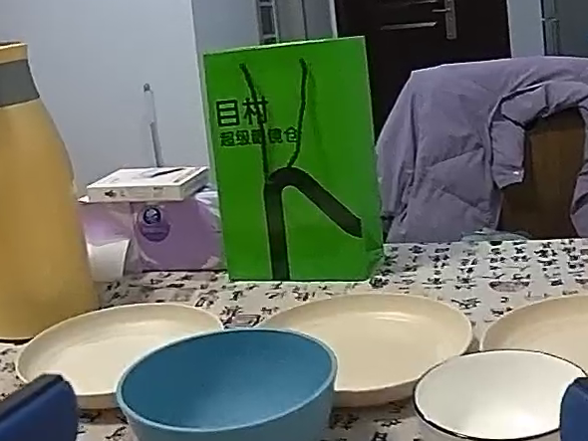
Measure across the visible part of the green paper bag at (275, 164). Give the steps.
True span ≈ 18.7 cm
Opposite edges: (214, 170), (374, 156)
Apparent span = √((374 − 214)² + (170 − 156)²) = 161 px
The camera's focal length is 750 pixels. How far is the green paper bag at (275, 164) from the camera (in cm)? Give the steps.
Depth = focal length × true span / apparent span = 750 × 18.7 / 161 = 87.1 cm
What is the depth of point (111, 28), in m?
3.144
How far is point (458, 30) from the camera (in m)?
4.973
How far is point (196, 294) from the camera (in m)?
0.830
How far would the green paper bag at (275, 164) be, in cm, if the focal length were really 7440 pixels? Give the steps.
Depth = focal length × true span / apparent span = 7440 × 18.7 / 161 = 864.1 cm
